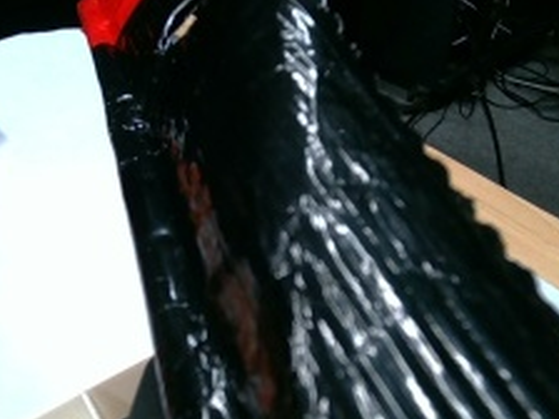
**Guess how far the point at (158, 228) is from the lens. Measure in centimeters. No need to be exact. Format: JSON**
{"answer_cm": 8}

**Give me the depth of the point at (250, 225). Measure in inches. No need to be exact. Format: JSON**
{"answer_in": 3}

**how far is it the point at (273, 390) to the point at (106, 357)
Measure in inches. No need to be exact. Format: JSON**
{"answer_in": 9}

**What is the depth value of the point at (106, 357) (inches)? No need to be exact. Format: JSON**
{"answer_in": 11}

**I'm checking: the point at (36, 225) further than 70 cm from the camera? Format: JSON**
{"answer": false}

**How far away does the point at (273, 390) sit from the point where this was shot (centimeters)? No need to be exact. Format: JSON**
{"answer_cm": 6}

